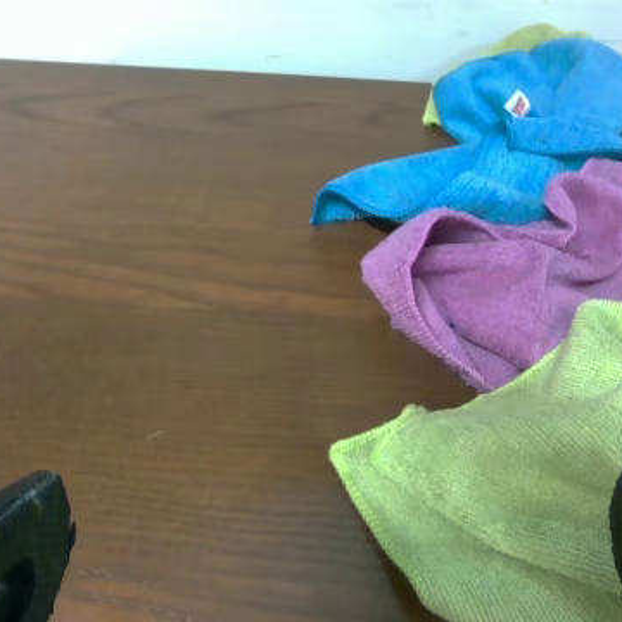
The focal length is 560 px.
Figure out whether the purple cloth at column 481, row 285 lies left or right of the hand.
right
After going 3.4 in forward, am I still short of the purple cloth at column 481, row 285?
yes
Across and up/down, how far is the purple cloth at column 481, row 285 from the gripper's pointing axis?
3.0 in to the right / 1.5 in down
